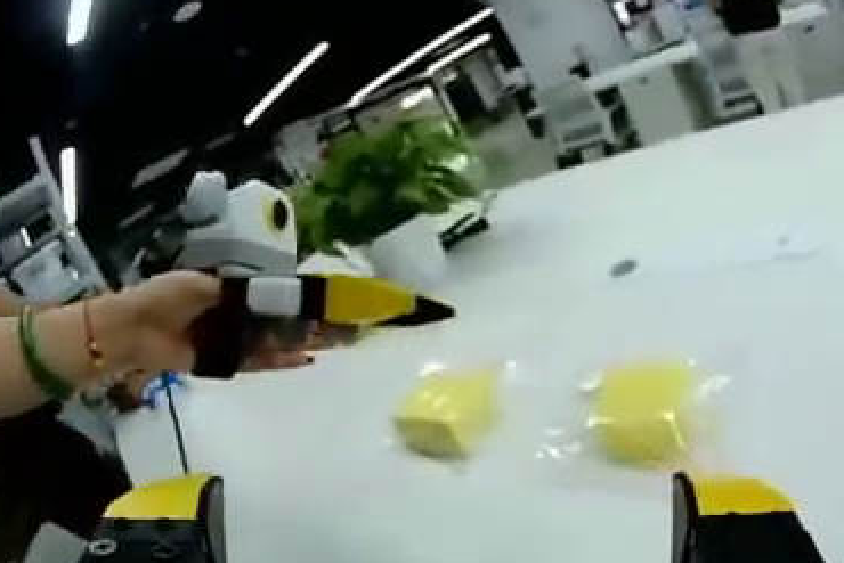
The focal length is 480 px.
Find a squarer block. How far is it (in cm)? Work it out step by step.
Pixel: (448, 409)
Endpoints: (395, 413), (500, 413)
Apparent span = 500 - 395 = 105 px
True span ≈ 10.2 cm
Depth = focal length · true span / apparent span = 480 · 10.2 / 105 = 46.6 cm
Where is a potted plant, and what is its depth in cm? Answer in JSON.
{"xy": [386, 176], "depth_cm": 84.1}
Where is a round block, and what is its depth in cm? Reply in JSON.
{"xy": [644, 409], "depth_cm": 30.7}
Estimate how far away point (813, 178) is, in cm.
51.2
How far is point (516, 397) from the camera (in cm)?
46.4
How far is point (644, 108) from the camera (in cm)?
289.8
